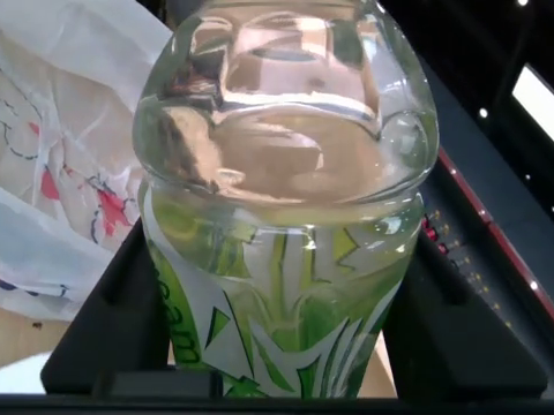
Query: Let me know the depth of the point at (x=29, y=353). In inches, please. Just the number.
Result: 7.7
Query: Does the point at (x=530, y=229) appear closer to the camera than the point at (x=59, y=150) in this picture?
Result: No
Query: Depth to the point at (x=103, y=198), please. In inches, please. Just the number.
Result: 13.2
Query: how far away is the point at (x=526, y=304) from the camera in this shot
In inches, please. Just the number.
Result: 84.5
Query: Could you tell me how far apart the point at (x=29, y=353) and the point at (x=526, y=304) really are, in inches? Just the number.
Result: 97.8
Query: Estimate how far the point at (x=530, y=229) lies from the point at (x=120, y=23) in the physical scene. In inches, please. Just the number.
Result: 102.6
